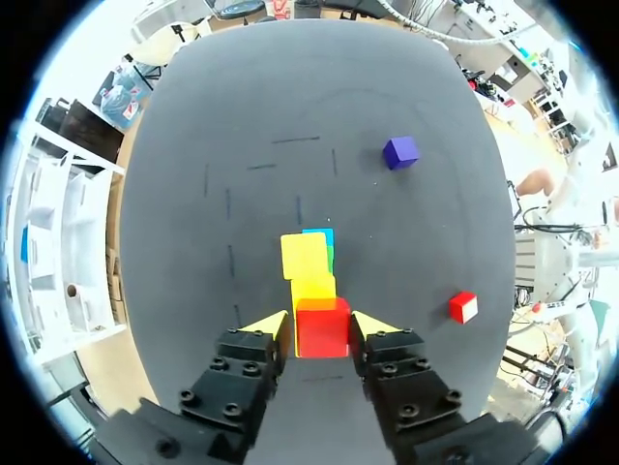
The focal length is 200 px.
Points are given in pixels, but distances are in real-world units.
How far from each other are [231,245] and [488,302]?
391 millimetres

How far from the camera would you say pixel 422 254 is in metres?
0.232

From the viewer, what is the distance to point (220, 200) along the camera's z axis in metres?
0.223

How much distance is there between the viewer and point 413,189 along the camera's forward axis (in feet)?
0.778

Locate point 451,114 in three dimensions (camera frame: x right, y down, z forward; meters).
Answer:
(0.232, -0.214, 0.254)

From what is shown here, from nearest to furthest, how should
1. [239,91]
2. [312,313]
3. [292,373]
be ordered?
1. [312,313]
2. [292,373]
3. [239,91]

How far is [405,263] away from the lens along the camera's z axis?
230 mm

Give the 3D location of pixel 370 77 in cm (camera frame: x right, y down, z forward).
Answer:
(8.4, -25.8, 24.9)

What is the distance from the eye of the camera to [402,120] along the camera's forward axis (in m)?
0.245

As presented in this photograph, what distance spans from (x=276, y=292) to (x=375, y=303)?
4.58 inches

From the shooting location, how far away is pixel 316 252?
0.449ft

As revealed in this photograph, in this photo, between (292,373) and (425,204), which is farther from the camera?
(425,204)

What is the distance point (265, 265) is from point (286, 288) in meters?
0.034

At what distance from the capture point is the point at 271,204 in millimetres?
226

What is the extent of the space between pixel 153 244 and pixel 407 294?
1.129ft

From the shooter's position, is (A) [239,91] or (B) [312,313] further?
(A) [239,91]

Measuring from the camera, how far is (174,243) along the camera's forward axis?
21.6cm

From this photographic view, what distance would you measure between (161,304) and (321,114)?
34.1cm

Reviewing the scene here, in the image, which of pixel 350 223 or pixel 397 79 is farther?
pixel 397 79

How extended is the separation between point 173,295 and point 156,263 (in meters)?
0.052

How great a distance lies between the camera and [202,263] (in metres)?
0.217

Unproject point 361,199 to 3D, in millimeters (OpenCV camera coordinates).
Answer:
(49, -44, 232)

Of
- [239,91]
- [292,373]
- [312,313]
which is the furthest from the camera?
[239,91]
